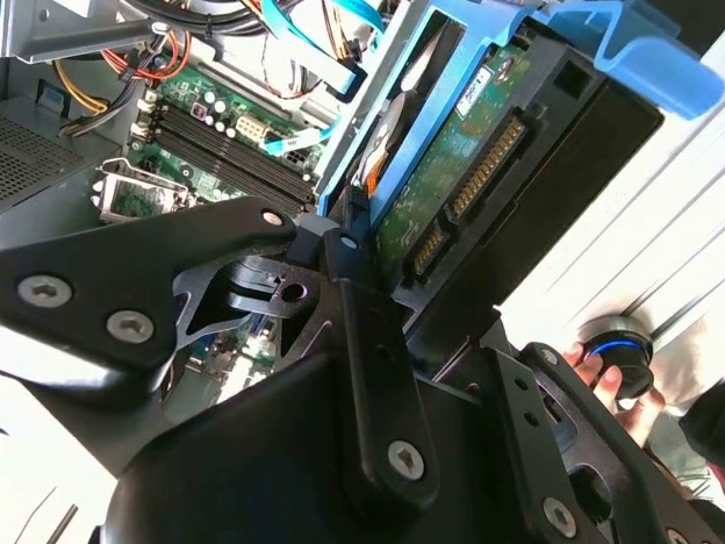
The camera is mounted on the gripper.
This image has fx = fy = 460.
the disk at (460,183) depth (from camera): 104mm
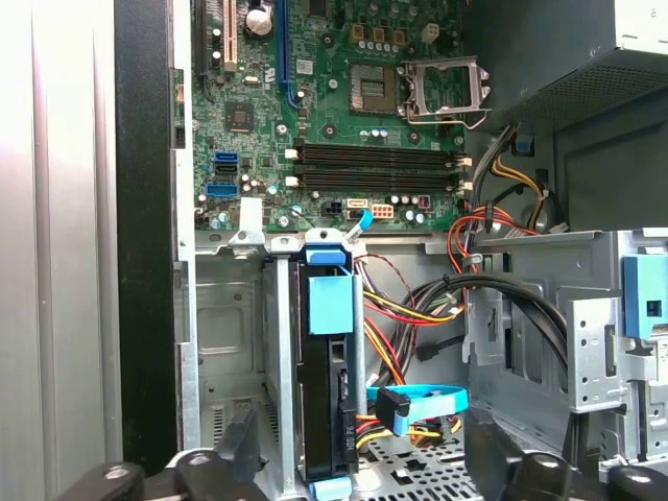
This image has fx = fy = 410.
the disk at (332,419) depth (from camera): 190mm
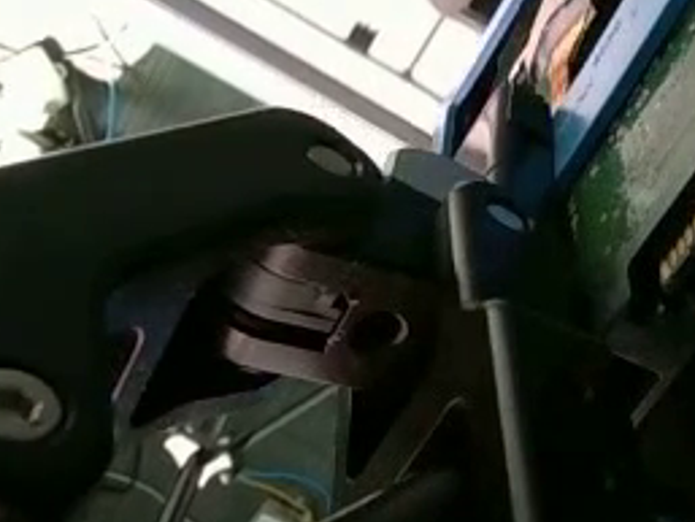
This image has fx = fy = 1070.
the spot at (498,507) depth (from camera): 80mm
